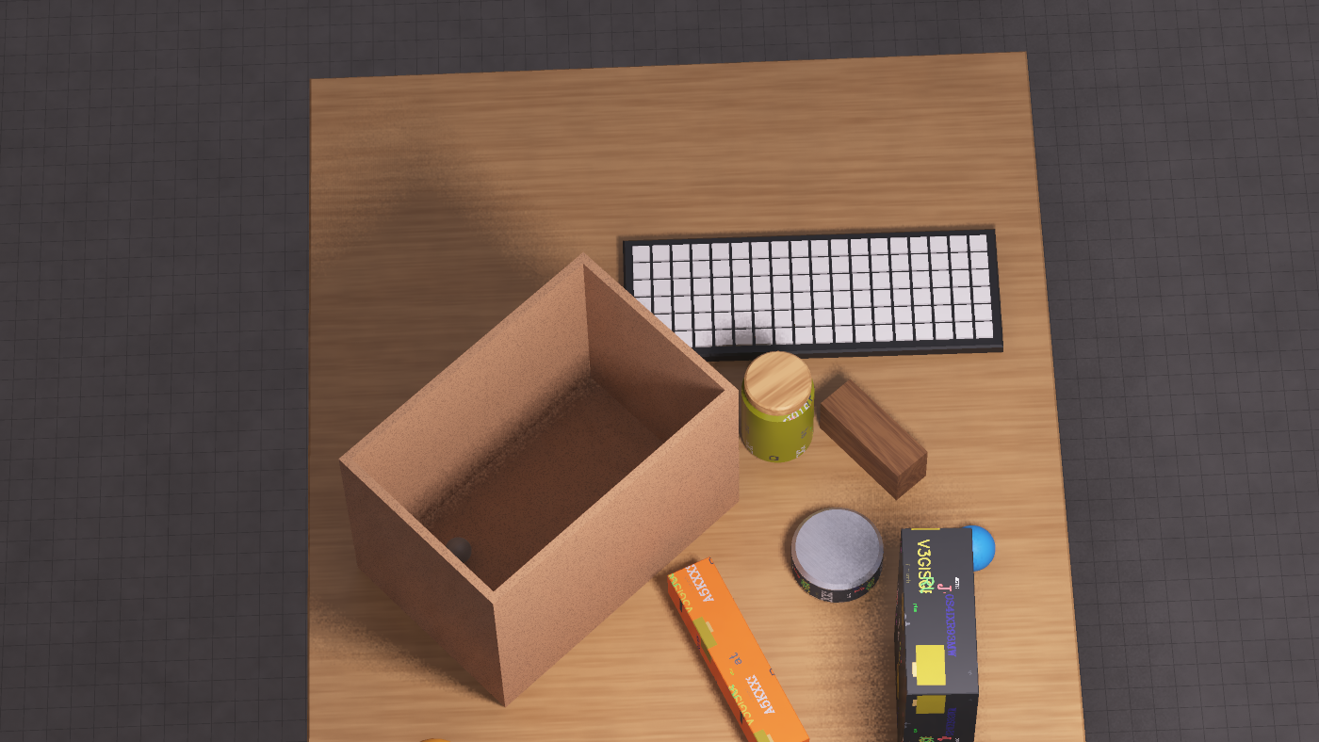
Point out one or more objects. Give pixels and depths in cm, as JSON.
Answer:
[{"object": "ball", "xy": [460, 548], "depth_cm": 417.2}, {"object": "box", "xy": [936, 637], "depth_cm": 390.4}]

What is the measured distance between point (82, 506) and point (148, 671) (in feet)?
0.754

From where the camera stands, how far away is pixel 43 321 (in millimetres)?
5370

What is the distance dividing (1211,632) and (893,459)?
1072mm

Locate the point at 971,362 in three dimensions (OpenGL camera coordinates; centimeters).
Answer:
(29.6, 0.8, -428.6)

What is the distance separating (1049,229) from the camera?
17.731 ft

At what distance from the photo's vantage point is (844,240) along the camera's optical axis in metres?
4.332

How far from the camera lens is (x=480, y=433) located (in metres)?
4.176

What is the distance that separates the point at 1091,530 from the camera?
17.102 feet

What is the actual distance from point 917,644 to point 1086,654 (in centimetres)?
126.7

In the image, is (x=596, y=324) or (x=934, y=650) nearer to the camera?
(x=934, y=650)

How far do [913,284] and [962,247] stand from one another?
0.063 m

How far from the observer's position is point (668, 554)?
13.693 feet

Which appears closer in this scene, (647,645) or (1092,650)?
(647,645)

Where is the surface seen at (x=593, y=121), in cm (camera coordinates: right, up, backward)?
(-6.5, 24.4, -442.0)

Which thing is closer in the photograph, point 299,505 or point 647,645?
point 647,645

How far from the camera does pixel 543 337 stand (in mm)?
4136

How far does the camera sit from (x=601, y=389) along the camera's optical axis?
14.028 ft
